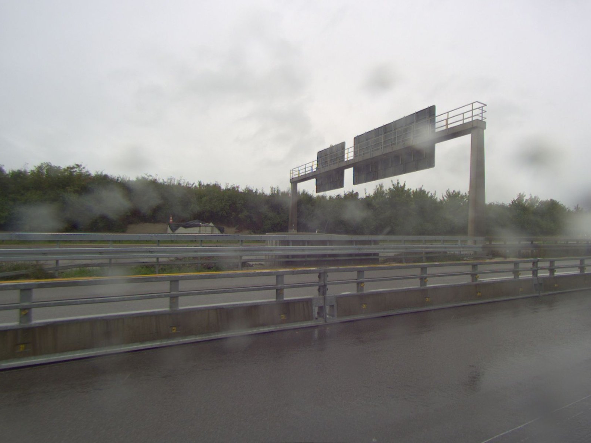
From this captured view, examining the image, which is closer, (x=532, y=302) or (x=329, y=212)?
(x=532, y=302)

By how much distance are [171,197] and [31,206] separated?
11725 millimetres

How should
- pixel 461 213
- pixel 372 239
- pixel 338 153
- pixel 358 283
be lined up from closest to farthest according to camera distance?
pixel 358 283, pixel 372 239, pixel 338 153, pixel 461 213

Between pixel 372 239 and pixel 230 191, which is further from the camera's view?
pixel 230 191

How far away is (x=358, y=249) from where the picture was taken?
50.8ft

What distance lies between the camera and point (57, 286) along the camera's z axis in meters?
10.1

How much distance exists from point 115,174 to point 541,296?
38.7m

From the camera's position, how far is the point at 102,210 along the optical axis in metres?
33.1

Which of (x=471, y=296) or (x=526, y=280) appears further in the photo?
(x=526, y=280)

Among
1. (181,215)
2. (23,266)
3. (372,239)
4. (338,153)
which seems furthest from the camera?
(181,215)

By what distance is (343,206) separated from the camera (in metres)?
45.4

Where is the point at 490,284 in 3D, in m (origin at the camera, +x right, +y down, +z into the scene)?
(4.17, 1.30, 7.61)

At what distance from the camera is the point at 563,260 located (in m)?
7.33

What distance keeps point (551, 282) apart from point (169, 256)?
10865 millimetres

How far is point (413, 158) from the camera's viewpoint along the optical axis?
26429mm

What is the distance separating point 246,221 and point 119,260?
97.8 feet

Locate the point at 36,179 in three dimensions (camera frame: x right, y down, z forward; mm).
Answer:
(-22378, -3506, 32196)

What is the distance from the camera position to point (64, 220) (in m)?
31.6

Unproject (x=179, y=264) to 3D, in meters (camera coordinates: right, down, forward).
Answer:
(-3.82, 1.38, 12.15)

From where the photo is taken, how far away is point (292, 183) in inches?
1626

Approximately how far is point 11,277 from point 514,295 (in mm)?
11647

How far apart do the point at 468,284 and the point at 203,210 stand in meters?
34.3

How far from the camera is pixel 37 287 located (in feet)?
32.4
